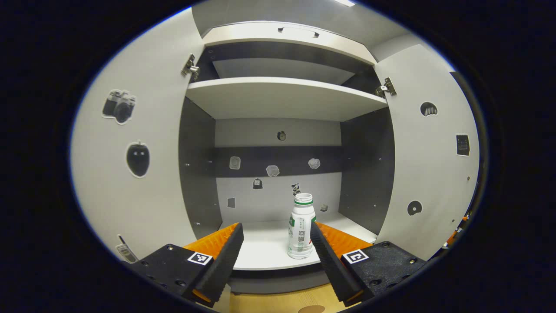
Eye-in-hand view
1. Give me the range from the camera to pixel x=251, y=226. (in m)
0.452
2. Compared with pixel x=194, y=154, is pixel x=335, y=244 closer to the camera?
yes
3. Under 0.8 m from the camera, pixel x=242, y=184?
yes
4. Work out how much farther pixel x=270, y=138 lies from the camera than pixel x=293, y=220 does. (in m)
0.233
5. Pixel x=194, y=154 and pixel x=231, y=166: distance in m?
0.184
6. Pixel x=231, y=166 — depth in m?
0.460
